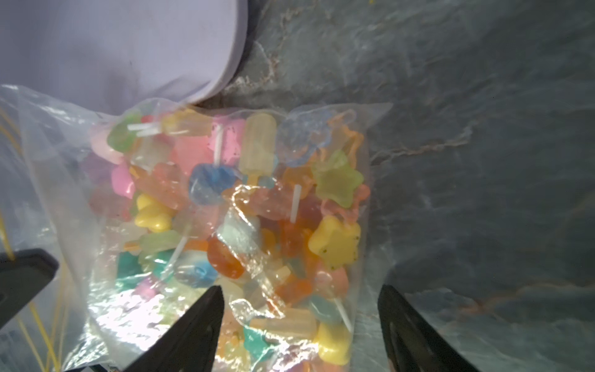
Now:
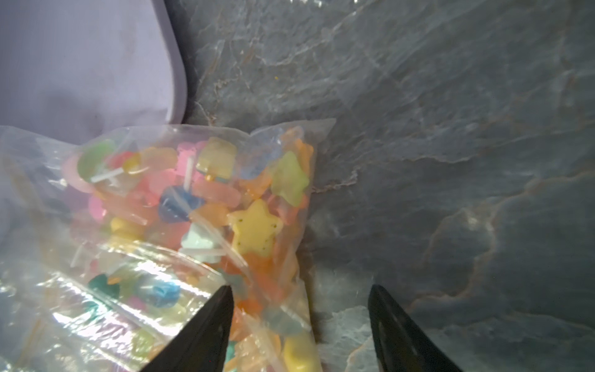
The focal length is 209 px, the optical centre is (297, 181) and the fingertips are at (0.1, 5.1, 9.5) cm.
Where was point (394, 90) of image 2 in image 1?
[556, 13]
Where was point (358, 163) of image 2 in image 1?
[476, 116]
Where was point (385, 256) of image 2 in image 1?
[491, 234]
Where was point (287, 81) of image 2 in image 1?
[386, 6]
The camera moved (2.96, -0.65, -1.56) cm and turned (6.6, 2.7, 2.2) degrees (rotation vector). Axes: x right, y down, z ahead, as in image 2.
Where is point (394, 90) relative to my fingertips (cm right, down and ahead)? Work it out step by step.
Same point in image 1: (556, 13)
Lens distortion: small
Corrected for the turn = (556, 13) rotated by (-6.6, -2.7, -2.2) degrees = (509, 48)
Shift in x = 509 − 394 = 115 px
Pixels from centre = 509 − 297 = 212 px
Depth = (focal length × move right − pixels from centre × move ahead) ÷ shift = (209 × 2.96 − 212 × (-1.56)) ÷ 115 = (618.64 − (-330.72)) ÷ 115 = 949.36 ÷ 115 = 8.3 cm
Right of the camera ≈ 3.8 cm
Down from the camera ≈ -3.4 cm
From the fingertips = (right, down, depth) − fingertips = (3.8, -3.4, 8.3) − (0.1, 5.1, 9.5) = (3.7, -8.5, -1.2) cm
Would the fingertips close on that exact spot? no
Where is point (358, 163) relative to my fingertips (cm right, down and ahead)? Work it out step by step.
Same point in image 1: (476, 116)
Lens distortion: small
Corrected for the turn = (476, 116) rotated by (-6.6, -2.7, -2.2) degrees = (453, 137)
Shift in x = 453 − 358 = 95 px
Pixels from centre = 453 − 297 = 156 px
Depth = (focal length × move right − pixels from centre × move ahead) ÷ shift = (209 × 2.96 − 156 × (-1.56)) ÷ 95 = (618.64 − (-243.36)) ÷ 95 = 862 ÷ 95 = 9.1 cm
Right of the camera = (x − centre x) × depth ÷ focal length = (358 − 297) × 9.1 ÷ 209 = 2.7 cm
Down from the camera = (y − centre y) × depth ÷ focal length = (163 − 181) × 9.1 ÷ 209 = -0.8 cm
From the fingertips = (right, down, depth) − fingertips = (2.7, -0.8, 9.1) − (0.1, 5.1, 9.5) = (2.6, -5.9, -0.4) cm
Would the fingertips close on that exact spot? no
